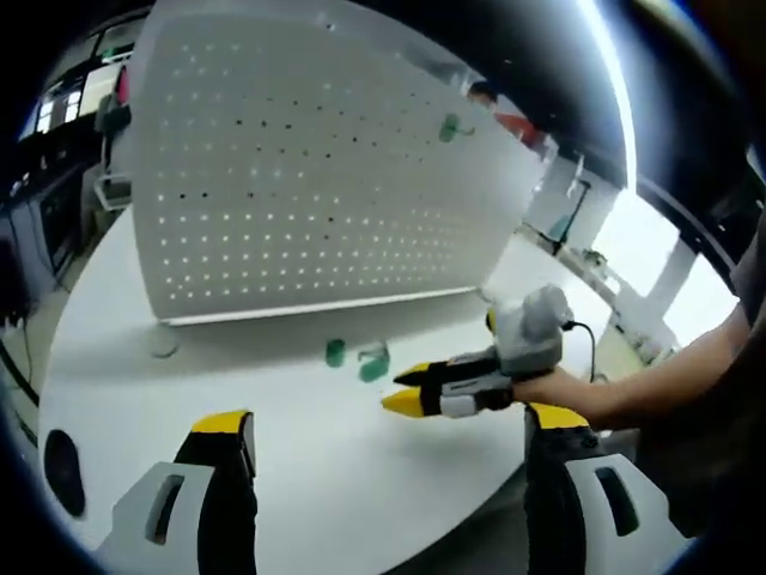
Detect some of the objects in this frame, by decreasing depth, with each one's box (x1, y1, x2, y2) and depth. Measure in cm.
- green plastic hook: [326, 339, 346, 368], 33.7 cm
- green plastic hook: [358, 343, 390, 383], 33.2 cm
- green plastic hook: [439, 114, 475, 143], 29.3 cm
- white pegboard: [132, 14, 543, 320], 22.3 cm

